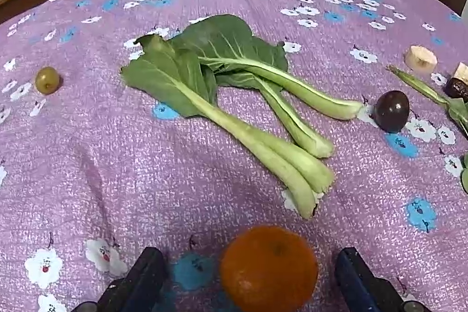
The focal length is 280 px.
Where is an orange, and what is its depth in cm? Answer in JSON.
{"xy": [268, 270], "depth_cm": 9.2}
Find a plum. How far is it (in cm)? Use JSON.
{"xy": [391, 110], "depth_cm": 16.0}
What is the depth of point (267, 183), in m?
0.145
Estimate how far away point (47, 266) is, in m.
0.115
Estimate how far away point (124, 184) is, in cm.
14.3
